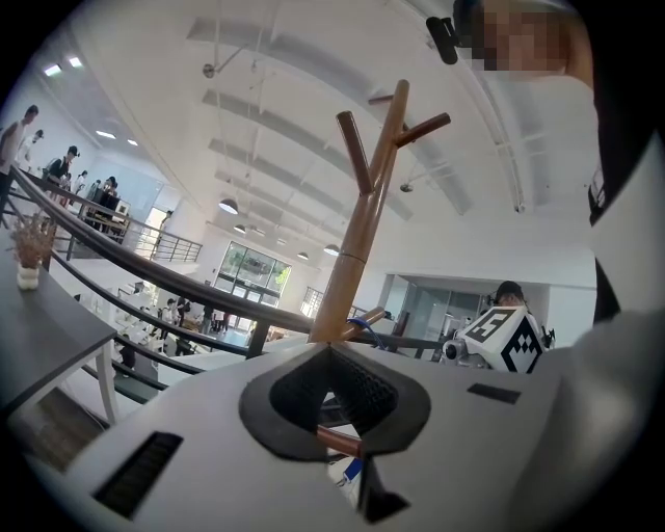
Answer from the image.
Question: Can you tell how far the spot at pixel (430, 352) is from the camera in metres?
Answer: That's 3.32 m.

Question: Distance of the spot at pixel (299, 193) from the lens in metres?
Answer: 4.30 m, roughly.

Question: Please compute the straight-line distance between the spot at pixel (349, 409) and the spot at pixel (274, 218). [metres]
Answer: It comes to 6.18 m.

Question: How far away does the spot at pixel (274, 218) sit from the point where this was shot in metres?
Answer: About 5.61 m.

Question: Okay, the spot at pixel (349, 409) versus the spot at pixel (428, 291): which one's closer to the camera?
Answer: I'd say the spot at pixel (349, 409).

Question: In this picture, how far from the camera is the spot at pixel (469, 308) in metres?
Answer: Roughly 3.46 m.

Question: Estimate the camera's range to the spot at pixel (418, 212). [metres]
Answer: Looks like 3.49 m.

